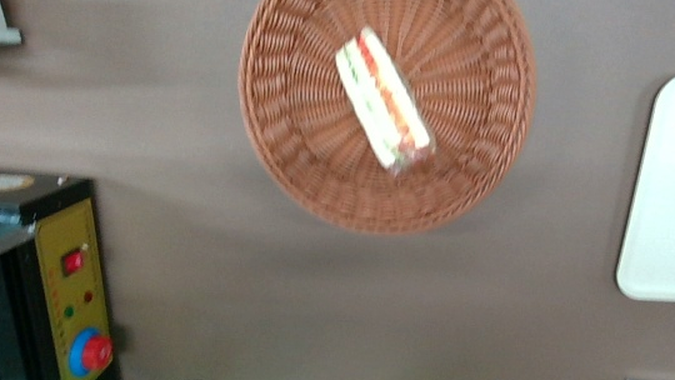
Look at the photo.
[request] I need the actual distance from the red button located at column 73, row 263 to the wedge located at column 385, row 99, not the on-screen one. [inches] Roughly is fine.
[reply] 16 in
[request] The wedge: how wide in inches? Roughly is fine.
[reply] 2 in
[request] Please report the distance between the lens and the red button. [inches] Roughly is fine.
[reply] 22 in
